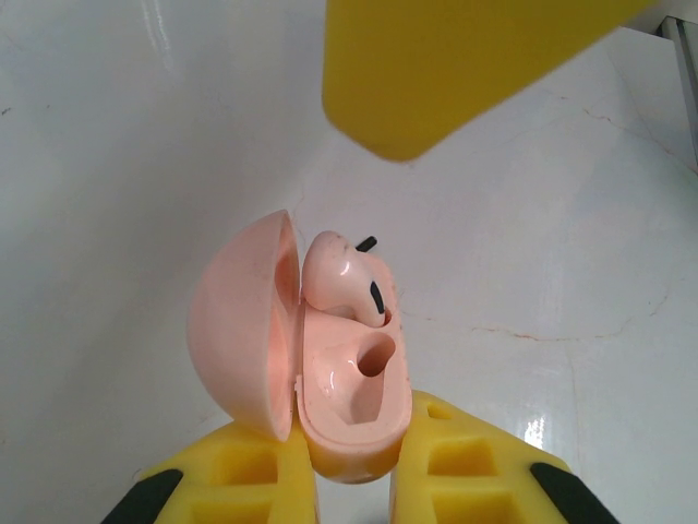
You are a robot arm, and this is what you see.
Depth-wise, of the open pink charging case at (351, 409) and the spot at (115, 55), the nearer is the open pink charging case at (351, 409).
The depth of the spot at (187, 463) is 6.4cm.
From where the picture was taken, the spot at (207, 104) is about 31.3cm away.
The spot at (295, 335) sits 8.1cm from the camera.
